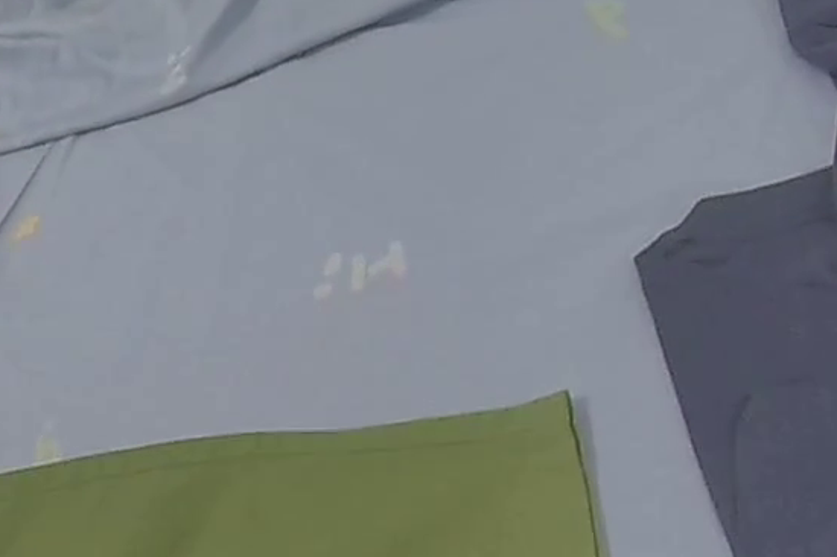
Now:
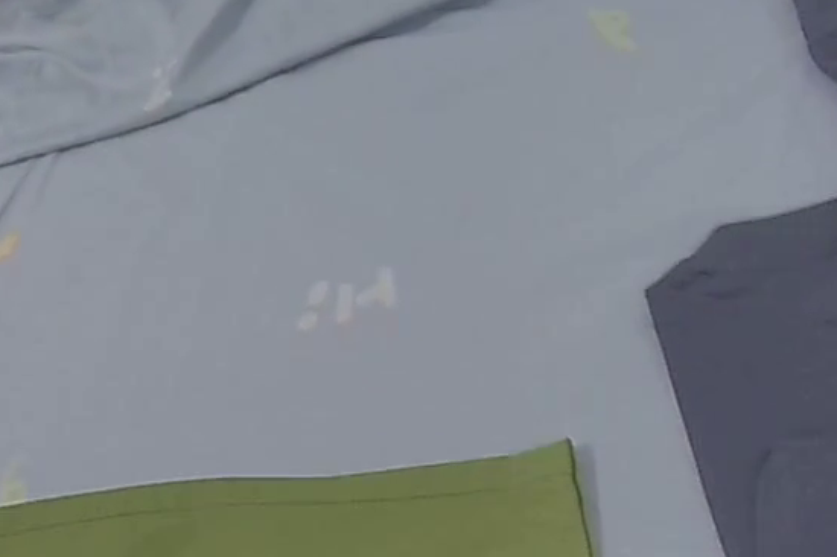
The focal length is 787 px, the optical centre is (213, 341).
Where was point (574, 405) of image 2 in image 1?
[571, 359]
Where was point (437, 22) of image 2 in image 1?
[440, 10]
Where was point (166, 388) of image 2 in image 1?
[191, 354]
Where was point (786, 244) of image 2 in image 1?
[763, 214]
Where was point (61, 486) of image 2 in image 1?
[94, 446]
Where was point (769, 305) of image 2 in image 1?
[747, 269]
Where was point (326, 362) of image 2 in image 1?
[342, 327]
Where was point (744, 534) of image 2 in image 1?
[725, 472]
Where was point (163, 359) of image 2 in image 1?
[188, 327]
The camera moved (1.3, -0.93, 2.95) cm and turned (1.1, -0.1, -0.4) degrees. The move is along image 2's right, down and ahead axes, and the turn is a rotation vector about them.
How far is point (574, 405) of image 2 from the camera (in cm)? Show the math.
In image 1: (571, 359)
Lens distortion: too large to triangulate
Depth by eye ≈ 28.7 cm
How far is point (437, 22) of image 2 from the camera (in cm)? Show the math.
In image 1: (440, 10)
Lens distortion: too large to triangulate
Depth by eye ≈ 49.6 cm
